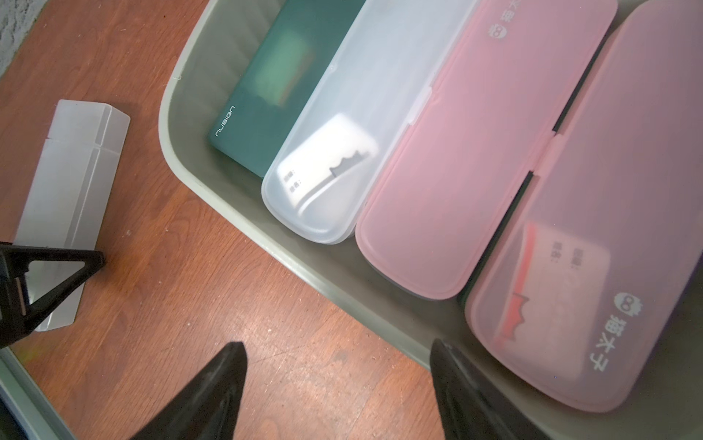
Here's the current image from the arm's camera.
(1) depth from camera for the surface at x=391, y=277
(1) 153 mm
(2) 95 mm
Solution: (1)
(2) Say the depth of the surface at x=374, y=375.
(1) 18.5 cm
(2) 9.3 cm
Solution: (1)
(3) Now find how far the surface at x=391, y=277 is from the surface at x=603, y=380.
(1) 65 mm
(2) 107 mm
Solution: (2)
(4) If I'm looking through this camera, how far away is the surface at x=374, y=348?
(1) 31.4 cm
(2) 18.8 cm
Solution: (2)
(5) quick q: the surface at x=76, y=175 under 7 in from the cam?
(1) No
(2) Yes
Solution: (1)
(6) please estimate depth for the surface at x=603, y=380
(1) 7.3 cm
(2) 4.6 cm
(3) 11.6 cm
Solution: (3)
